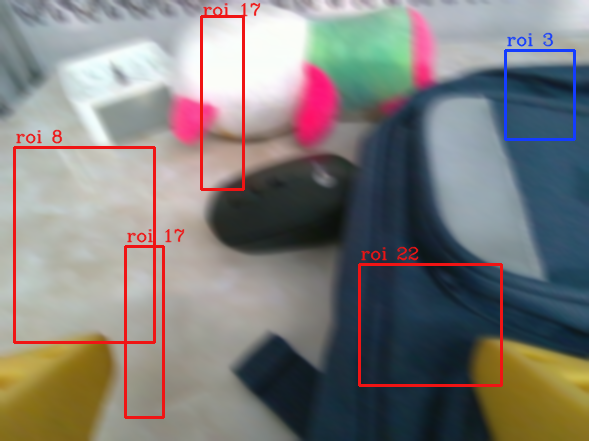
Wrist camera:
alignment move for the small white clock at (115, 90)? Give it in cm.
left: 13.0 centimetres; up: 4.4 centimetres

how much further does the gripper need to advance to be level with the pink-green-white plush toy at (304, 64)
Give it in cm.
19.9 centimetres

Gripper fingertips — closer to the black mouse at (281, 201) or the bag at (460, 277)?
the bag

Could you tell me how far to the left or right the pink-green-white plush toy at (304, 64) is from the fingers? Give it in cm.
right: 0.8 centimetres

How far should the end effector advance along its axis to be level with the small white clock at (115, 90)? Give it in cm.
21.1 centimetres

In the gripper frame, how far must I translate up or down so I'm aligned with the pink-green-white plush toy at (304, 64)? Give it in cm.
up: 6.1 centimetres

